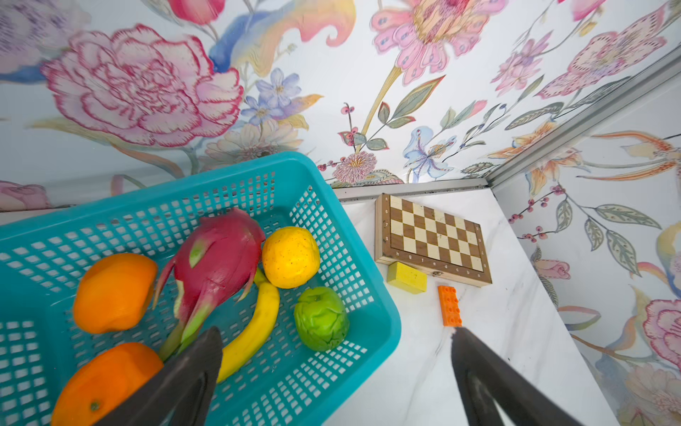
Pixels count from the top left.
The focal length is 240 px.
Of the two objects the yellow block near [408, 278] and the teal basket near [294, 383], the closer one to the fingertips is the teal basket.
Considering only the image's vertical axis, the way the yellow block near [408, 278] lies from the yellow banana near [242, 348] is up.
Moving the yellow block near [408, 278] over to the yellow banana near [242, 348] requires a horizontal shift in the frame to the left.
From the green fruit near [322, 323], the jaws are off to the right as seen in the photo.
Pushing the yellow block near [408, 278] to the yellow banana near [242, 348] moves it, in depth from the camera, closer
